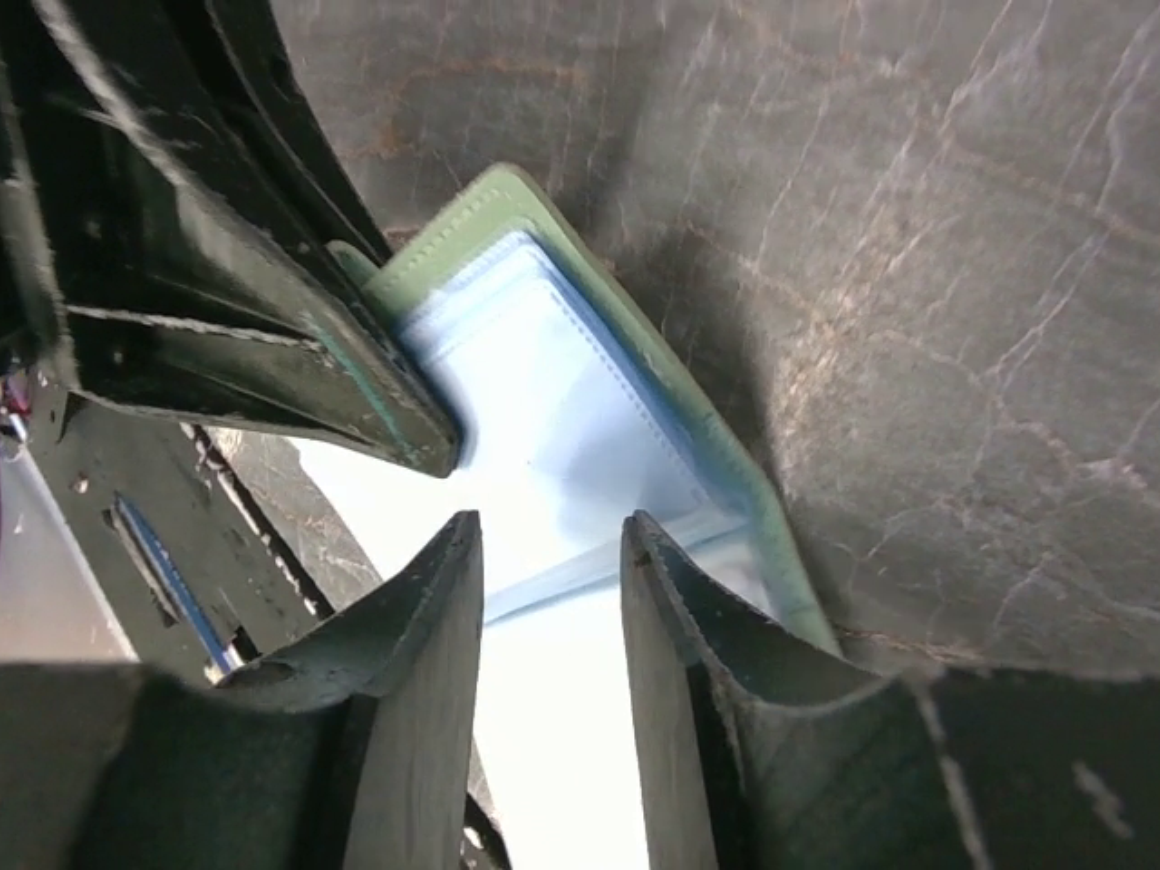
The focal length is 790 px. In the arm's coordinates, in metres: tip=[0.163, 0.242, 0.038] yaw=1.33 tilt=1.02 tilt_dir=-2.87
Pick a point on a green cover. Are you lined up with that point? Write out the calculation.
Green cover: at (502, 207)
Where the gripper would land, going straight down: (594, 516)
Error right in the image ≈ 0.002 m
Error up in the image ≈ 0.057 m
Image right, in the arm's axes = (cos(yaw), sin(yaw)) = (cos(1.33), sin(1.33)) = (0.238, 0.971)
Image up, in the arm's axes = (-sin(yaw), cos(yaw)) = (-0.971, 0.238)
Move = error right * image right + error up * image up = 0.002 * (0.238, 0.971) + 0.057 * (-0.971, 0.238) = (-0.055, 0.016) m
New position = tip + move = (0.163, 0.242) + (-0.055, 0.016) = (0.108, 0.258) m
Distance to move = sqrt((-0.055)^2 + 0.016^2) = 0.057 m
Lined up (within 0.02 m)? 0.057 >= 0.02, so no
